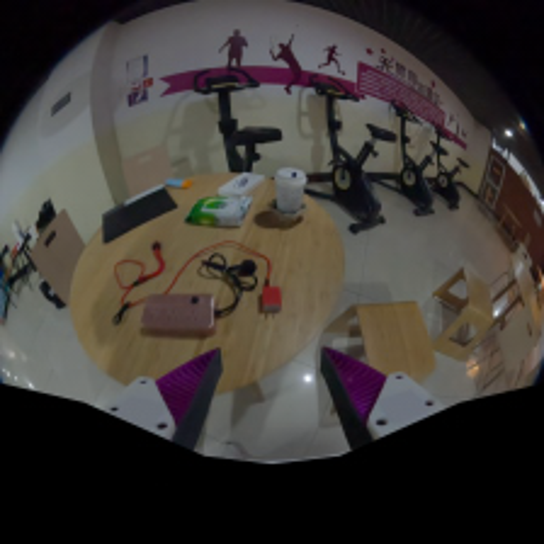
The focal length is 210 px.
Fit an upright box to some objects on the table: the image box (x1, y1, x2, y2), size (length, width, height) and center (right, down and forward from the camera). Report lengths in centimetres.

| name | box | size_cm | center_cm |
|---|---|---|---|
| pink power bank | [141, 294, 216, 338] | [16.7, 8.5, 3.5] | [-19.1, 9.2, 40.0] |
| red charger | [262, 284, 282, 313] | [5.1, 4.0, 2.5] | [0.0, 5.8, 44.5] |

